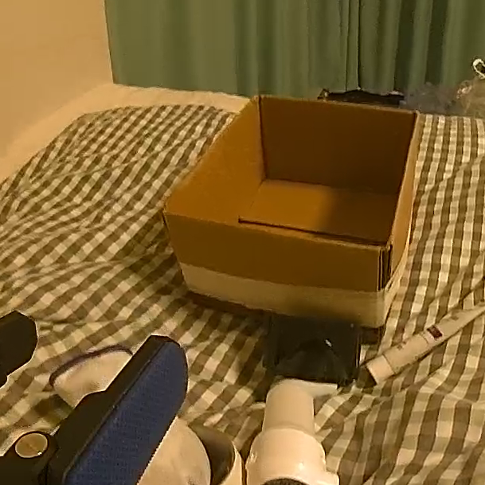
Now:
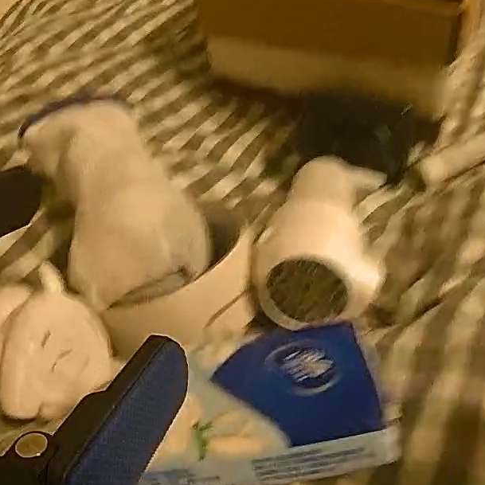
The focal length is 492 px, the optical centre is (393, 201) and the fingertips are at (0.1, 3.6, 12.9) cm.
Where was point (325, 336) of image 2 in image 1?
out of view
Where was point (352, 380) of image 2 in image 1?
out of view
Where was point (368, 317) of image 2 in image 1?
out of view
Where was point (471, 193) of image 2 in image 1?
[405, 403]
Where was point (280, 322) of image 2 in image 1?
out of view
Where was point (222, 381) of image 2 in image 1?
out of view
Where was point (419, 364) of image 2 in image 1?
out of view
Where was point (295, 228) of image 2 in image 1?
[272, 456]
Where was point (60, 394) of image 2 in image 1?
out of view
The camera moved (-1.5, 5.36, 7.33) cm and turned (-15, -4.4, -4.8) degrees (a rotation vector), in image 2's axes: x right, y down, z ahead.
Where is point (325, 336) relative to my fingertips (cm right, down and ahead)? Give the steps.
In image 1: out of view, so can't triangulate
Estimated depth: about 14.8 cm
Right of the camera = (x - centre x) * depth / focal length = (325 - 393) * 14.8 / 492 = -2.0 cm
Down from the camera = (y - centre y) * depth / focal length = (336 - 201) * 14.8 / 492 = 4.1 cm
From the fingertips = (right, down, depth) - fingertips = (-2.0, 4.1, 14.8) - (0.1, 3.6, 12.9) = (-2.1, 0.5, 1.9) cm
Is that point where the fingertips would close? no
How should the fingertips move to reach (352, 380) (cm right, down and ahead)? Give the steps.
In image 1: out of view, so can't triangulate
Estimated depth: about 13.3 cm
Right of the camera: about -1.2 cm
Down from the camera: about 5.1 cm
From the fingertips = (right, down, depth) - fingertips = (-1.2, 5.1, 13.3) - (0.1, 3.6, 12.9) = (-1.3, 1.5, 0.4) cm
Is that point where the fingertips would close? maybe
